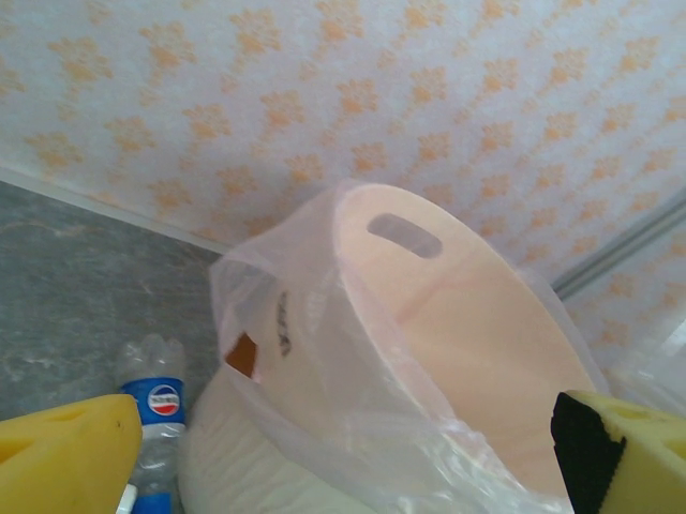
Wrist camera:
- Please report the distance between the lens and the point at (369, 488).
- The camera is 21.3 cm from the point at (369, 488).
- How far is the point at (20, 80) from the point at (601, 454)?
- Approximately 58.8 cm.
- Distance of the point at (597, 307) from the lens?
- Roughly 84.0 cm.
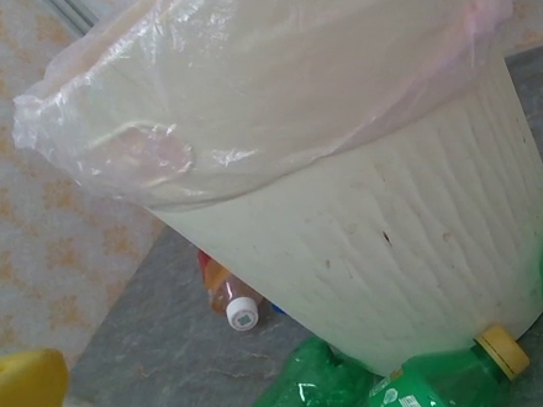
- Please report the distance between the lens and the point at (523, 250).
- The camera is 28.8 cm from the point at (523, 250).
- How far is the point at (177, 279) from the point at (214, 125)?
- Approximately 53.4 cm.
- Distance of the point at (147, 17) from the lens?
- Roughly 17.1 cm.
